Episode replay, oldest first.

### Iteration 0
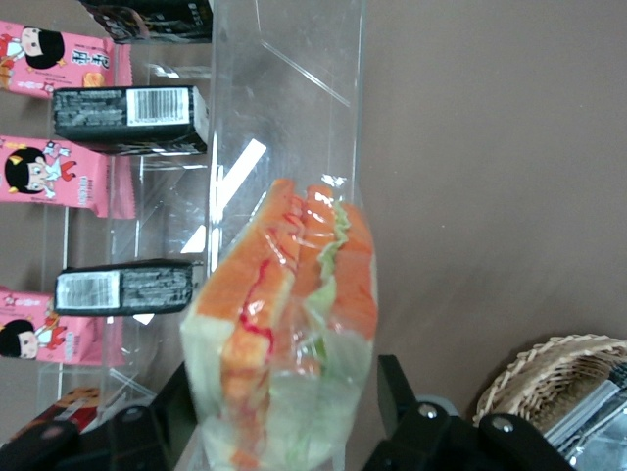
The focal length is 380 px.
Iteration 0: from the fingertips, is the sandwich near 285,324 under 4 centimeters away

Nope


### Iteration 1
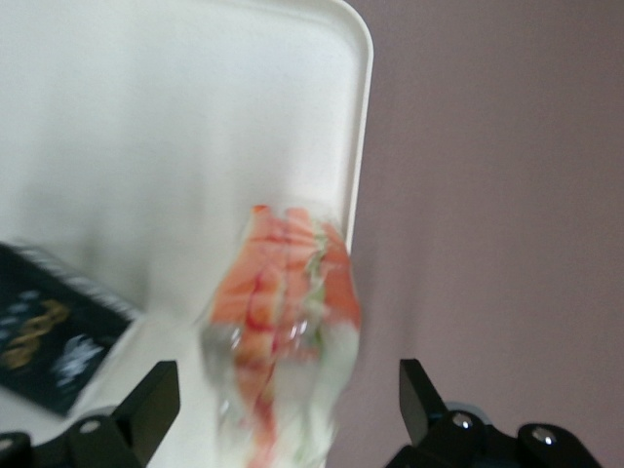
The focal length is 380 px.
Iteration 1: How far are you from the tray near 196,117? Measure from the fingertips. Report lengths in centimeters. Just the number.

14

